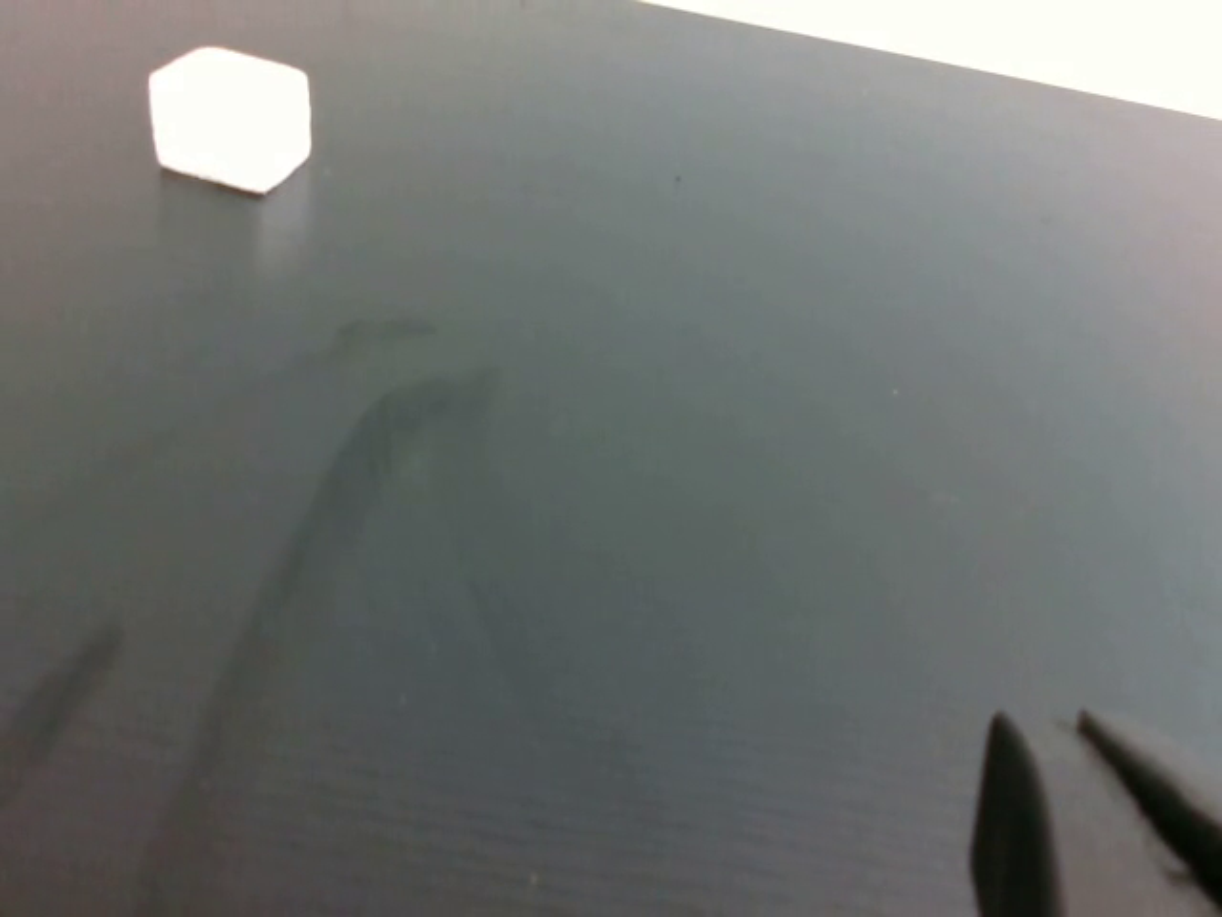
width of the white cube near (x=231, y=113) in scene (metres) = 0.045
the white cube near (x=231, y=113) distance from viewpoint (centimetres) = 32.0
